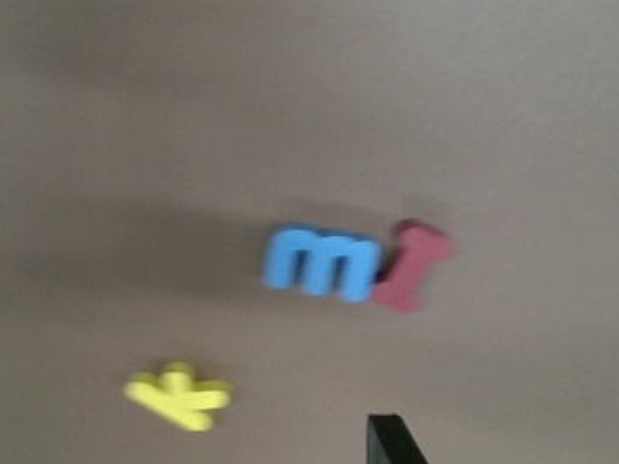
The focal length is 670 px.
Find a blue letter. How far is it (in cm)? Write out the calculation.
Position in the image: (325, 249)
Edge pixels: (268, 252), (377, 272)
Size in the image = sqrt((377 - 268)^2 + (272 - 252)^2) = 111 px
Physical size ≈ 3.8 cm
Depth = focal length * physical size / size in the image = 670 * 3.8 / 111 = 22.9 cm
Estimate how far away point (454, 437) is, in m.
0.25
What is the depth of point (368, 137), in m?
0.22
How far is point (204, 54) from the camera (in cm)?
21.9
